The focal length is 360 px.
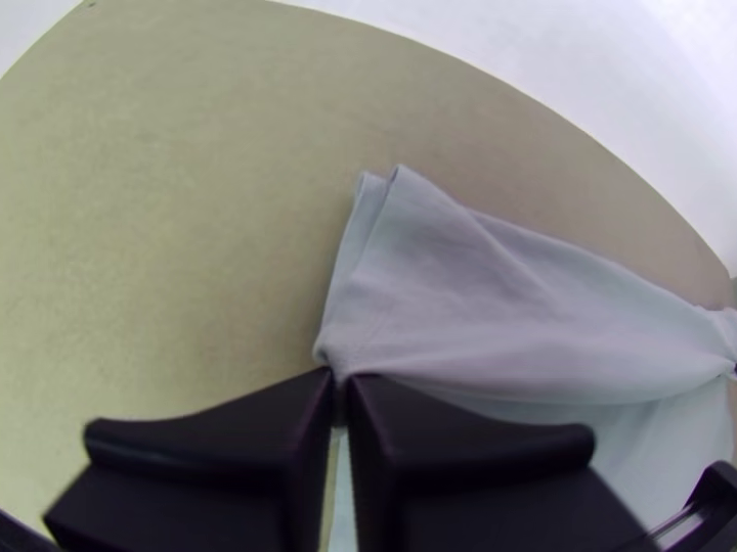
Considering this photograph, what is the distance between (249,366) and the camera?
5.31 inches

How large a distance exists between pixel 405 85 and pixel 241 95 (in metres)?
0.119

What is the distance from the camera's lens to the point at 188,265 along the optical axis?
14.0 centimetres

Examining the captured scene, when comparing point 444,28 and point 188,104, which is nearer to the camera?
point 188,104

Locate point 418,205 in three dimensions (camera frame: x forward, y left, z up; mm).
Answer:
(179, -26, 36)

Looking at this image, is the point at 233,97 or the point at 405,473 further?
the point at 233,97

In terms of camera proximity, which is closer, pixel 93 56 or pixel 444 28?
pixel 93 56

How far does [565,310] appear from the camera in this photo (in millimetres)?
192

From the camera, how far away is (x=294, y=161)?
0.176 meters

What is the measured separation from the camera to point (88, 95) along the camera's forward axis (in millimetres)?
148

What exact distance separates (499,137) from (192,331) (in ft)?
0.806

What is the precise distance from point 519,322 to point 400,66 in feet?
0.673

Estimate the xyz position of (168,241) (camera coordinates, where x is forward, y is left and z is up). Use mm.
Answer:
(140, 89, 16)

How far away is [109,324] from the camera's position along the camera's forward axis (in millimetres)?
119

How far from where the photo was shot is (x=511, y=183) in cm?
23.0

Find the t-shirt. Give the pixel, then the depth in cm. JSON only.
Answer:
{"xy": [508, 317], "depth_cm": 17.5}

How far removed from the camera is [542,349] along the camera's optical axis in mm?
172

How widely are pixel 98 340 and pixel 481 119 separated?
0.934 ft
